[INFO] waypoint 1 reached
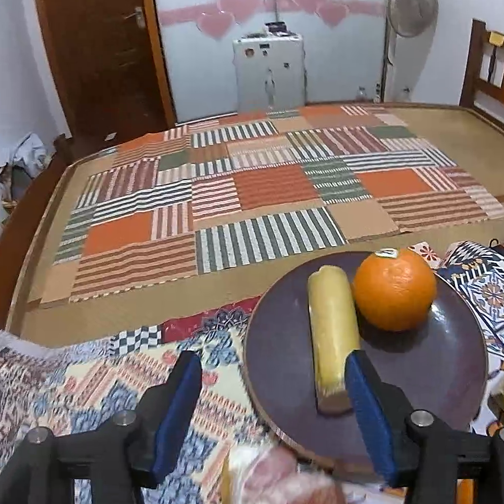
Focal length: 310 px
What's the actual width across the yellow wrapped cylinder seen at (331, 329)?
3.7 cm
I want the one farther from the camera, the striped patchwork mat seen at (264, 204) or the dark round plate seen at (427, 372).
the striped patchwork mat
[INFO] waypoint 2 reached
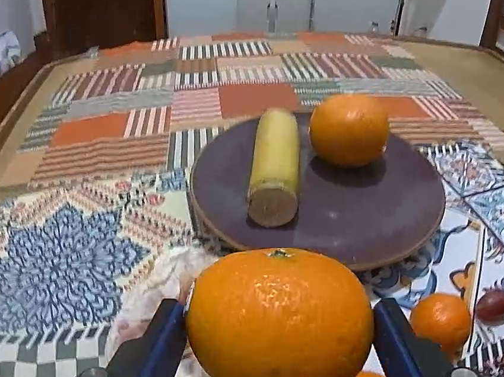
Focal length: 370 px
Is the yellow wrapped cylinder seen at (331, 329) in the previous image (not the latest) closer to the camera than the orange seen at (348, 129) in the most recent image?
yep
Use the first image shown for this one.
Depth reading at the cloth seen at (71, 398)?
23.0 cm
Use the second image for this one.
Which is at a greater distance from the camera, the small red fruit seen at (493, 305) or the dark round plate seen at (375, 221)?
the dark round plate
